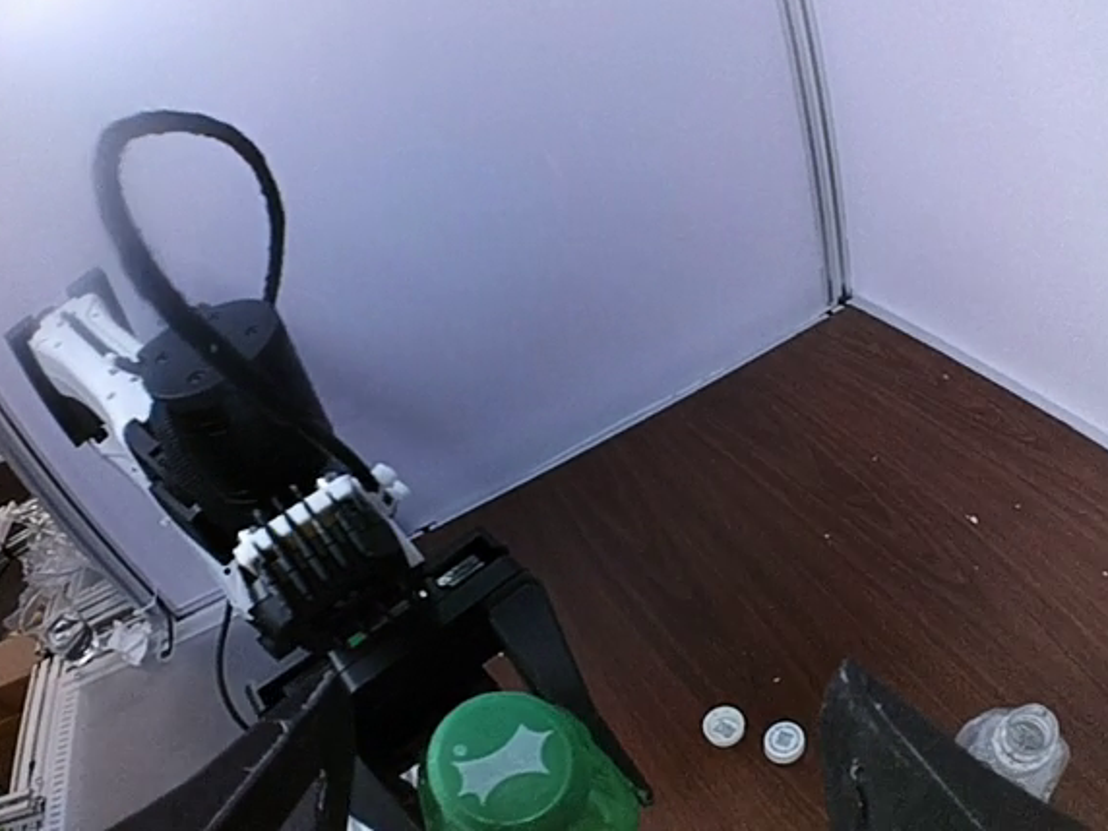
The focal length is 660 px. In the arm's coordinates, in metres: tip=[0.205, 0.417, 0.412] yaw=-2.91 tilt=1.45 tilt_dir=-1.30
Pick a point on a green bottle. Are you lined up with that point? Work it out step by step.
Green bottle: pixel (514, 764)
Spot straight below the gripper: below the picture
Offset right in the picture ≈ -0.018 m
Offset up in the picture ≈ 0.000 m
Picture right, in the arm's axes = (cos(yaw), sin(yaw)) = (cos(-2.91), sin(-2.91)) = (-0.973, -0.230)
Picture up, in the arm's axes = (-sin(yaw), cos(yaw)) = (0.230, -0.973)
Move = offset right * picture right + offset up * picture up = -0.018 * (-0.973, -0.230) + 0.000 * (0.230, -0.973) = (0.018, 0.004) m
New position = tip + move = (0.205, 0.417) + (0.018, 0.004) = (0.223, 0.421) m
Length of the move = sqrt(0.018^2 + 0.004^2) = 0.018 m
Lined up (within 0.02 m)? 0.018 < 0.02, so yes
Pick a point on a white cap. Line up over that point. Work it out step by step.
White cap: pixel (725, 723)
Spot straight below the gripper: below the picture
Offset right in the picture ≈ -0.001 m
Offset up in the picture ≈ 0.185 m
Picture right, in the arm's axes = (cos(yaw), sin(yaw)) = (cos(-2.91), sin(-2.91)) = (-0.973, -0.230)
Picture up, in the arm's axes = (-sin(yaw), cos(yaw)) = (0.230, -0.973)
Move = offset right * picture right + offset up * picture up = -0.001 * (-0.973, -0.230) + 0.185 * (0.230, -0.973) = (0.044, -0.180) m
New position = tip + move = (0.205, 0.417) + (0.044, -0.180) = (0.249, 0.237) m
Length of the move = sqrt(0.044^2 + (-0.180)^2) = 0.185 m
Lined up before moving (within 0.02 m)? 0.185 >= 0.02, so no
